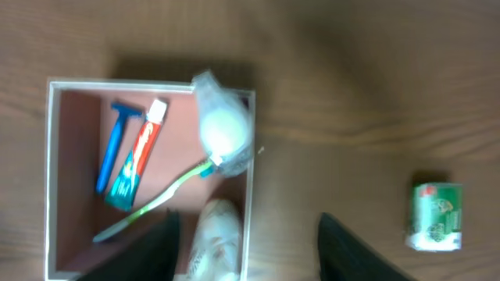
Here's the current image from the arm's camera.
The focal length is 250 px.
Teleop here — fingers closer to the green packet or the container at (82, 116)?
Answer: The container.
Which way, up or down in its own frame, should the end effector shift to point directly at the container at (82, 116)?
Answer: Down.
